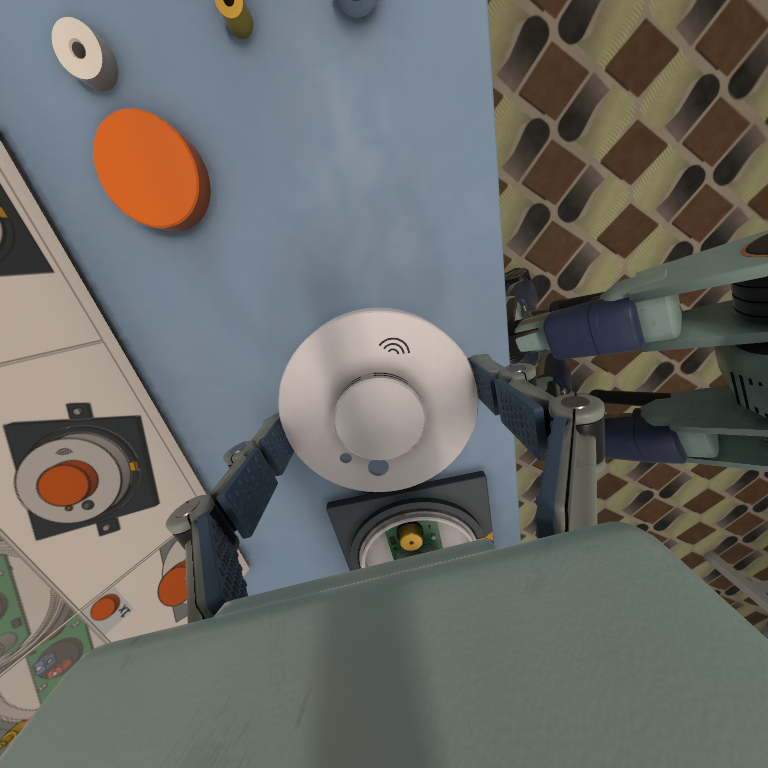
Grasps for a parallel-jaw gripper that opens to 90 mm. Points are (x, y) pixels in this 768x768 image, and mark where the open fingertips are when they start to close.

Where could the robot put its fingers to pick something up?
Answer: [[79, 103], [105, 13]]

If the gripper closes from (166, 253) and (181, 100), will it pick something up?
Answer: Yes

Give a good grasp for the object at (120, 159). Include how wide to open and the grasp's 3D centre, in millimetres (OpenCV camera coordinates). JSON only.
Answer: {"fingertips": [[149, 242], [171, 102]], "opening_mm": 80, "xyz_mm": [-139, -128, 171]}

